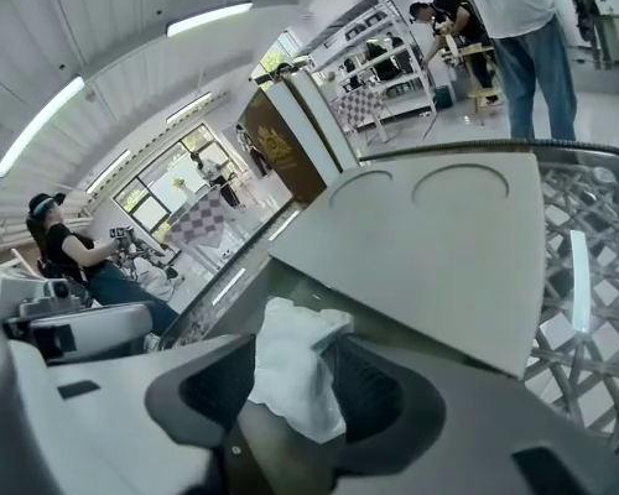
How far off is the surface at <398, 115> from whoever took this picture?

2.67 m

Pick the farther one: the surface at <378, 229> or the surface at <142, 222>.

the surface at <142, 222>

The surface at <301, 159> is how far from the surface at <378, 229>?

0.21 m

